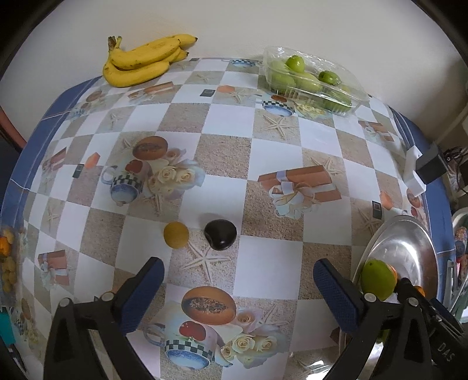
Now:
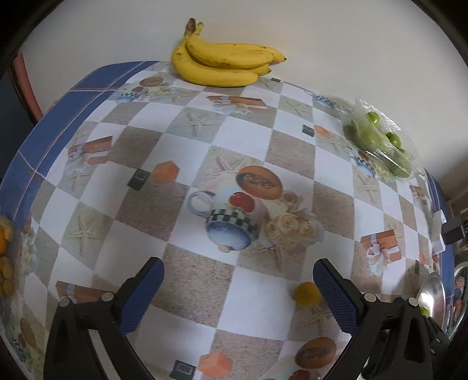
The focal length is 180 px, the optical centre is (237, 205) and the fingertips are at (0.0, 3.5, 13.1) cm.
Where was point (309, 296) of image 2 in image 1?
[175, 235]
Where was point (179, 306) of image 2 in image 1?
[94, 251]
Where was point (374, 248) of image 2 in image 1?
[283, 186]
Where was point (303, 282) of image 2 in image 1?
[170, 222]
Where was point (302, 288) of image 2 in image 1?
[168, 228]
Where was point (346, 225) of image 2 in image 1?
[236, 166]
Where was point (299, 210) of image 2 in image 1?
[179, 162]
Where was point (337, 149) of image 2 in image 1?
[239, 99]
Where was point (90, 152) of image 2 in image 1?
[54, 162]
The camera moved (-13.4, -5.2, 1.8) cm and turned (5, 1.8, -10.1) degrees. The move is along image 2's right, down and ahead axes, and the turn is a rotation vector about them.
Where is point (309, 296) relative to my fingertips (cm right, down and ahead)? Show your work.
Same point in image 1: (175, 235)
Lens distortion: too large to triangulate
Estimated depth: about 13.4 cm
Right of the camera: about 6.4 cm
Down from the camera: about 7.9 cm
From the fingertips = (right, down, depth) - fingertips = (6.4, 7.9, 13.4) - (0.0, 3.5, 13.1) = (6.4, 4.4, 0.3) cm
Is that point where the fingertips would close? no
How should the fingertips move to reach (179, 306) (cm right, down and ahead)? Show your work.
Same point in image 1: (94, 251)
Lens distortion: too large to triangulate
Estimated depth: about 13.5 cm
Right of the camera: about -5.1 cm
Down from the camera: about 8.9 cm
From the fingertips = (right, down, depth) - fingertips = (-5.1, 8.9, 13.5) - (0.0, 3.5, 13.1) = (-5.1, 5.4, 0.4) cm
Is that point where the fingertips would close? no
